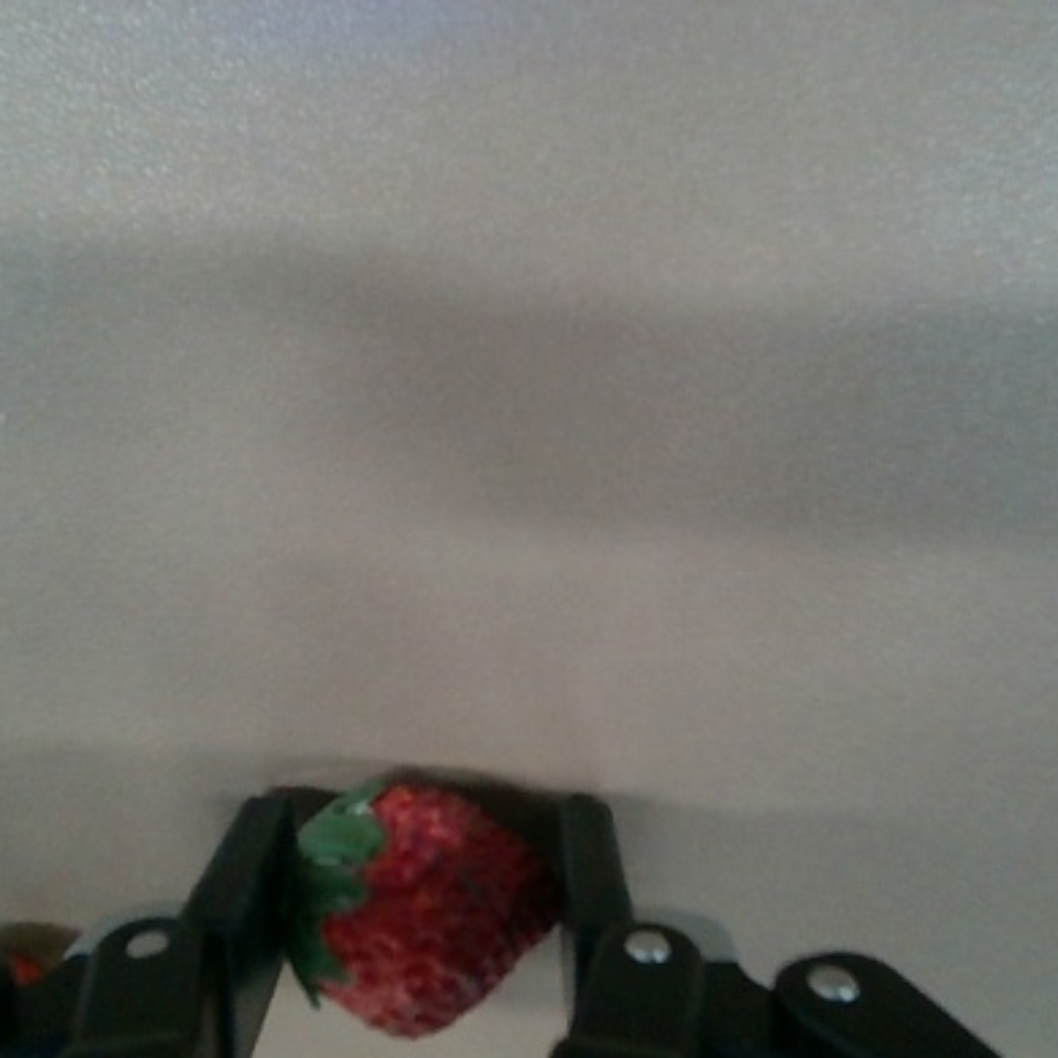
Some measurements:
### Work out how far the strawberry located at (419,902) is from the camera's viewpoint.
140 mm from the camera.

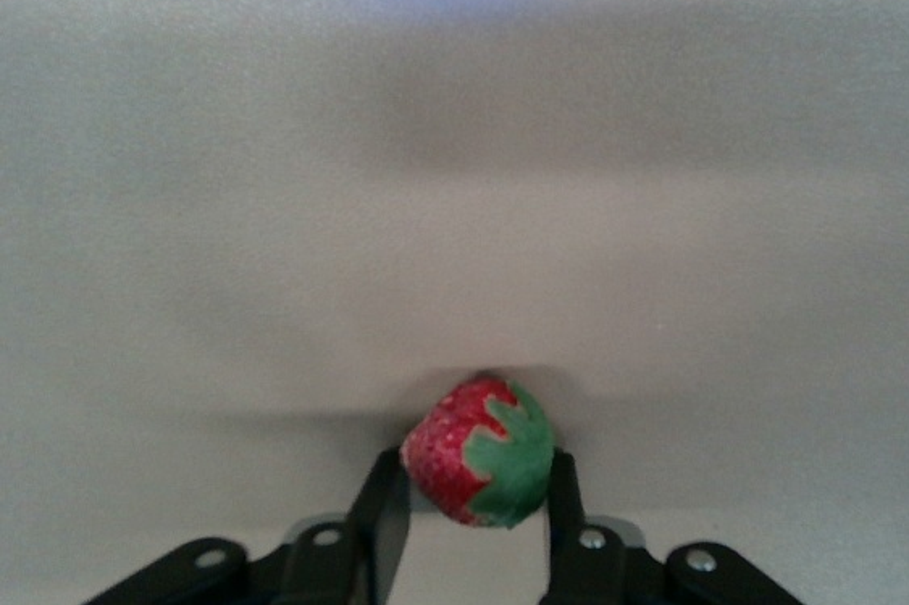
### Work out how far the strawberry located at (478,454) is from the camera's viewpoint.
130 mm from the camera.

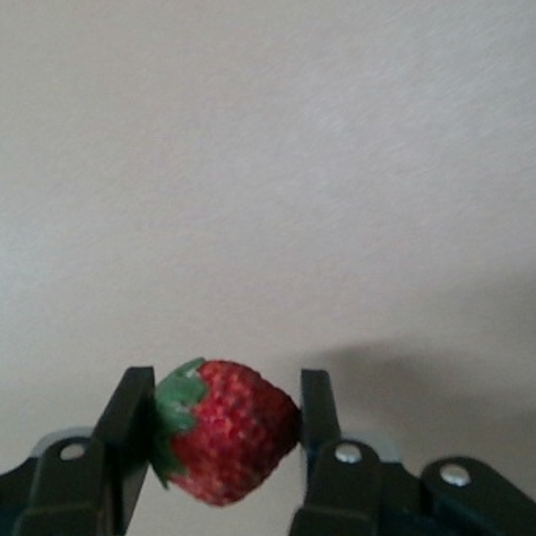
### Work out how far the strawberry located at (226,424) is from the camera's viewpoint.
137 mm from the camera.

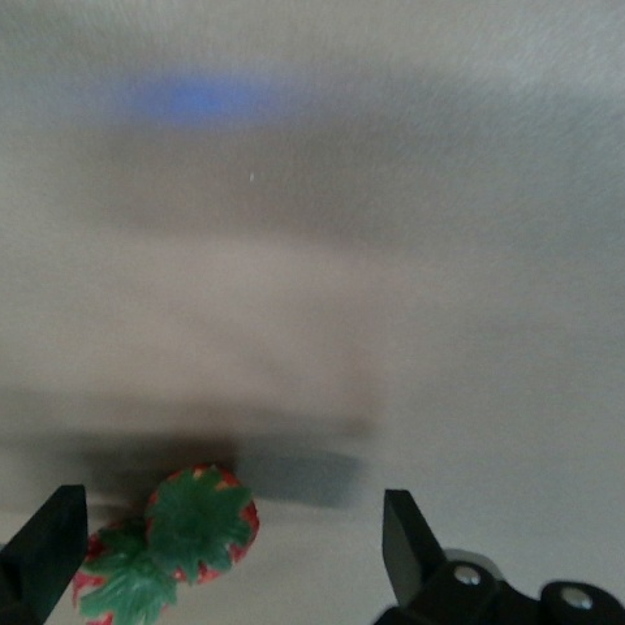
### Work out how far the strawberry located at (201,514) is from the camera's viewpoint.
133 mm from the camera.

